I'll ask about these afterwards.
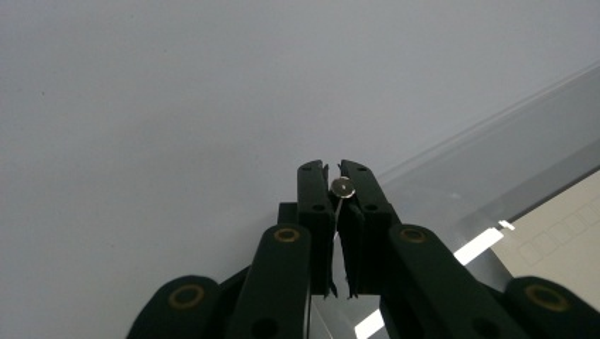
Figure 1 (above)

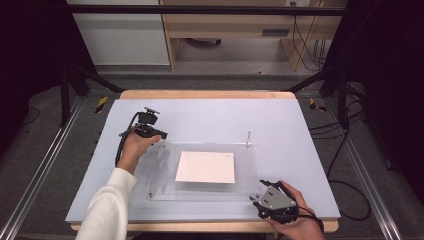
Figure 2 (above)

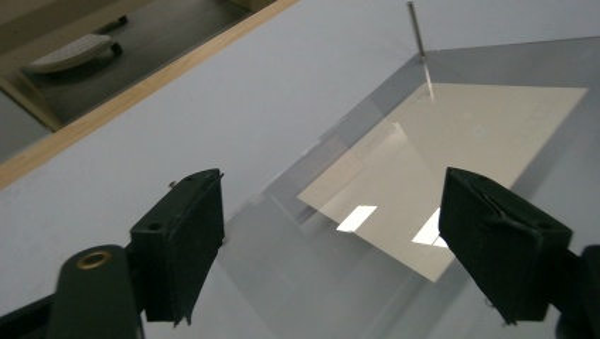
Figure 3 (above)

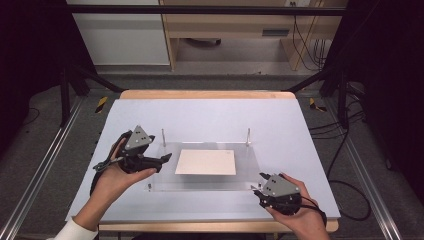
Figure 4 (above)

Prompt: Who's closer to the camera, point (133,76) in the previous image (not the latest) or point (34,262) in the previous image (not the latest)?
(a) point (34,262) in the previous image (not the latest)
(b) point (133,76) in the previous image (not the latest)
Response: a

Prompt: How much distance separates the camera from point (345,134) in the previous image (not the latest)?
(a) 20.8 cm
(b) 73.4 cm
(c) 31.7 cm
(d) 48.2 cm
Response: c

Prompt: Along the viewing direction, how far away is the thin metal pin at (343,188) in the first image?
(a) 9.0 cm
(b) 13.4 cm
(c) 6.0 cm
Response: a

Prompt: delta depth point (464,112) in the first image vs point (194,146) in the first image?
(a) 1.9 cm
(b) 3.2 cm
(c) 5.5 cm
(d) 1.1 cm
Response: b

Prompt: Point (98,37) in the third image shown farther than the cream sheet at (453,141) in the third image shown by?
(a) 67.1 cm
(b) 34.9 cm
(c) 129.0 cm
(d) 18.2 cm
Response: c

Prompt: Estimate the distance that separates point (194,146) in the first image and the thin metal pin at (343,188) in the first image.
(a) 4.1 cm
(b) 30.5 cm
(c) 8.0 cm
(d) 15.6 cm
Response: c

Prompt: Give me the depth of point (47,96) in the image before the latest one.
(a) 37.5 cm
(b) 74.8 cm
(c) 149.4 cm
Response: c

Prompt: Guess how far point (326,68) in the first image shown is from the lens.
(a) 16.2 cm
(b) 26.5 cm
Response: a

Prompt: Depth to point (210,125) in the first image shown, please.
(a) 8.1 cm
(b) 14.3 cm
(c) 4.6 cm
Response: b

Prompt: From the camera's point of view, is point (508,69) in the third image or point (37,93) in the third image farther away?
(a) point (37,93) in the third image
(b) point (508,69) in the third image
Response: a

